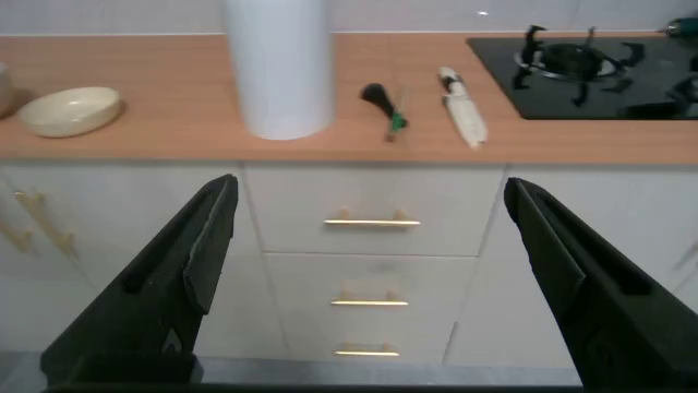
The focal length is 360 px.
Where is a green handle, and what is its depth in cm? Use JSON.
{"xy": [384, 106], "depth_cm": 56.2}
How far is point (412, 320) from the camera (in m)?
0.781
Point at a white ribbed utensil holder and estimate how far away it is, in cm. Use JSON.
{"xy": [277, 66], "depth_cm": 44.2}
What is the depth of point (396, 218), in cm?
58.6
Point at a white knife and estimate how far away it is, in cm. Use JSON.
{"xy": [461, 103], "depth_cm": 56.1}
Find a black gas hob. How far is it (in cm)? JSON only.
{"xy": [585, 71], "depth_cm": 65.8}
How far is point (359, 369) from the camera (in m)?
0.973
